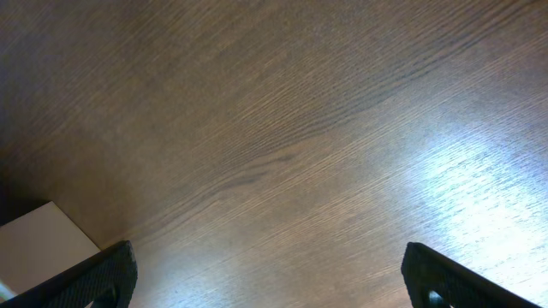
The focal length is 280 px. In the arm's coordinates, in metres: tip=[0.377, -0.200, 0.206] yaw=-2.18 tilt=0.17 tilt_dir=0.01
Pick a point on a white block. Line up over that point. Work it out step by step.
White block: pixel (39, 243)
Where the gripper would land: (292, 129)
Offset right in the picture ≈ -0.286 m
Offset up in the picture ≈ -0.132 m
Picture right, in the arm's axes = (cos(yaw), sin(yaw)) = (cos(-2.18), sin(-2.18)) = (-0.572, -0.820)
Picture up, in the arm's axes = (-sin(yaw), cos(yaw)) = (0.820, -0.572)
Move = offset right * picture right + offset up * picture up = -0.286 * (-0.572, -0.820) + (-0.132) * (0.820, -0.572) = (0.055, 0.310) m
Target = tip + move = (0.377, -0.200) + (0.055, 0.310) = (0.432, 0.110) m
Length of the move = sqrt(0.055^2 + 0.310^2) = 0.315 m
Lined up before the move (within 0.02 m)? 0.315 >= 0.02, so no
